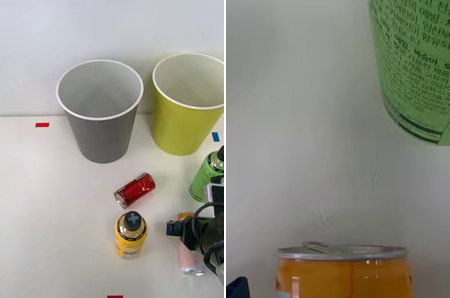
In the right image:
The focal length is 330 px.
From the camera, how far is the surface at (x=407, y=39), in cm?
about 8.4 cm

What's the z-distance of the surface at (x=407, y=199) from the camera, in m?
about 0.153 m

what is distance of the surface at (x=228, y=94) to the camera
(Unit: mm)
about 185 mm

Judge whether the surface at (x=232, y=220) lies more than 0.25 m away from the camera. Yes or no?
no

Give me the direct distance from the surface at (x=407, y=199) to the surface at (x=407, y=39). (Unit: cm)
about 8.8 cm

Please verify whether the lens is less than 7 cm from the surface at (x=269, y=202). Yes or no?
no

